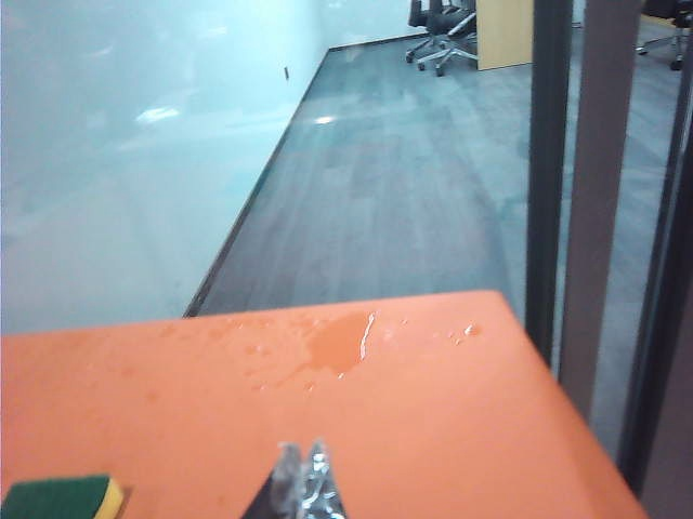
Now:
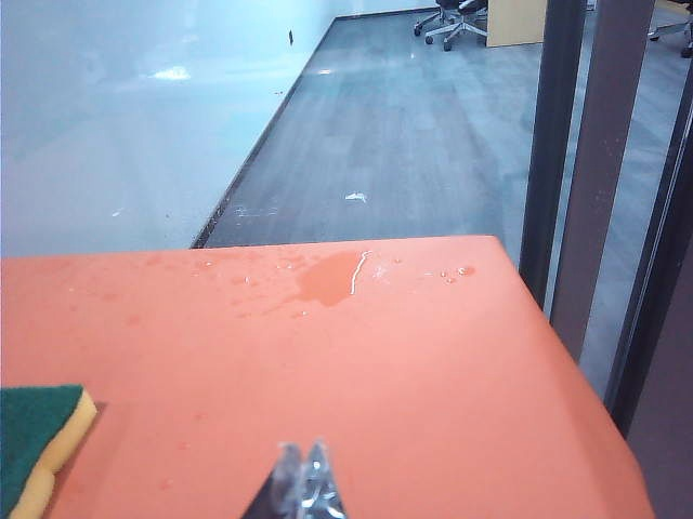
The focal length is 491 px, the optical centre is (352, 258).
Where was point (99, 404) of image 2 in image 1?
[125, 490]
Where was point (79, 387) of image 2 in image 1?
[106, 477]
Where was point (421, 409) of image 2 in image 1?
[438, 483]
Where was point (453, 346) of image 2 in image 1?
[464, 413]
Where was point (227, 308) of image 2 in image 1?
[242, 380]
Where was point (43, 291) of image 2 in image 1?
[62, 369]
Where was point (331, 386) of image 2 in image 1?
[349, 462]
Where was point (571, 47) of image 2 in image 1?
[558, 109]
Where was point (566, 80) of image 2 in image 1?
[556, 139]
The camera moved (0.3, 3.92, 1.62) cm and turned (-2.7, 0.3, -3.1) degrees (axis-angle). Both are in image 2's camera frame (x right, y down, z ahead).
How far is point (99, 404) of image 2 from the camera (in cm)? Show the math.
Same point in image 1: (125, 490)
Lens distortion: small
Corrected for the turn = (125, 490) rotated by (2.7, -0.3, 3.1) degrees = (115, 450)
Shift in y = 450 - 404 = 46 px
Pixels from centre = 450 - 258 = 192 px
Depth = (focal length * move down - pixels from centre * move ahead) / shift = (491 * 3.92 - 192 * 1.62) / 46 = (1924.72 - 311.04) / 46 = 1613.68 / 46 = 35.1 cm
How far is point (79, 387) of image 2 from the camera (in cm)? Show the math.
Same point in image 1: (106, 477)
Lens distortion: small
Corrected for the turn = (106, 477) rotated by (2.7, -0.3, 3.1) degrees = (97, 437)
Shift in y = 437 - 387 = 50 px
Pixels from centre = 437 - 258 = 179 px
Depth = (focal length * move down - pixels from centre * move ahead) / shift = (491 * 3.92 - 179 * 1.62) / 50 = (1924.72 - 289.98) / 50 = 1634.74 / 50 = 32.7 cm
